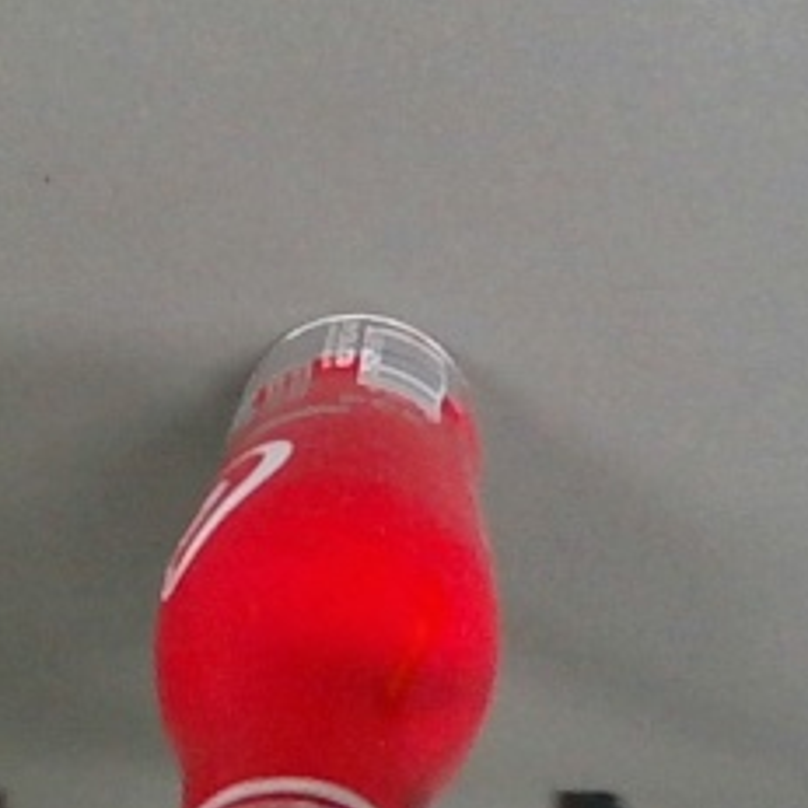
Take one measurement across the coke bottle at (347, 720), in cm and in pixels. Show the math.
Physical size ≈ 4.1 cm
Endpoints: (162, 712), (480, 726)
Apparent size = √((480 − 162)² + (726 − 712)²) = 318 px
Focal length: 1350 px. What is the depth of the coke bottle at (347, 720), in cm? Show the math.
Depth = focal length × physical size ÷ apparent size = 1350 × 4.1 ÷ 318 = 17.4 cm
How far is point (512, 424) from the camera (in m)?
0.302
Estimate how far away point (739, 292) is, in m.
0.292
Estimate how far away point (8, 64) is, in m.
0.284
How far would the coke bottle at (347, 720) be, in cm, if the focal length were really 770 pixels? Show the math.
Depth = focal length × physical size ÷ apparent size = 770 × 4.1 ÷ 318 = 9.9 cm
